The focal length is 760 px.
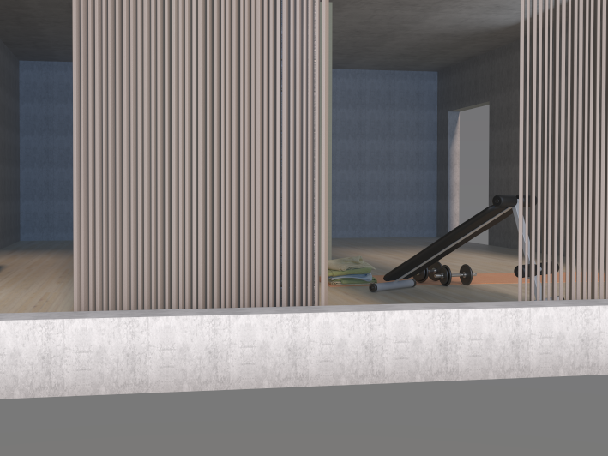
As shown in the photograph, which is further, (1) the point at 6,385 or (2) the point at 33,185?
(2) the point at 33,185

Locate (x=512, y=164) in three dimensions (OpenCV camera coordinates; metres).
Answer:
(2.79, -0.86, 10.38)

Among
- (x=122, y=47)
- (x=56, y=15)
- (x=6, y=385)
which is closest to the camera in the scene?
(x=6, y=385)

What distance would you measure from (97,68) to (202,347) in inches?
49.6

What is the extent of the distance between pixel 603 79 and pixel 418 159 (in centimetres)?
914

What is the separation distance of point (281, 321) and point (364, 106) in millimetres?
9725

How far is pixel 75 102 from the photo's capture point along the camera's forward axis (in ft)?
10.4

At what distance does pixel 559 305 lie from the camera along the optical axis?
11.5 feet

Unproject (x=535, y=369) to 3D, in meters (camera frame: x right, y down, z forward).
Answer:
(1.02, 0.62, 3.45)

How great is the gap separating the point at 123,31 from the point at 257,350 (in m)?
1.47

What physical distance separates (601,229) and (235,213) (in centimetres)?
176

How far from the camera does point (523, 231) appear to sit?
5169 millimetres

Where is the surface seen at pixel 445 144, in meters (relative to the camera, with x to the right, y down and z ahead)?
(2.30, -1.37, 12.53)

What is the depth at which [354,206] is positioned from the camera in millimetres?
12601

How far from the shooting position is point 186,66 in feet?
10.7

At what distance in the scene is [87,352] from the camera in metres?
3.02

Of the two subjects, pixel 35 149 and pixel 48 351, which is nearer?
pixel 48 351

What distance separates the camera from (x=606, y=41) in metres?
3.74

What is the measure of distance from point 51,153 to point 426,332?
30.9ft

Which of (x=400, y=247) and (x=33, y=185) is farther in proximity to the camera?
(x=33, y=185)

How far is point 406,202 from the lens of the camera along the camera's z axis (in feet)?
42.0

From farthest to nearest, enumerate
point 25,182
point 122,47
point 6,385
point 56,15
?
point 25,182 > point 56,15 > point 122,47 > point 6,385

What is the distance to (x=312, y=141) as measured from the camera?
11.2 feet
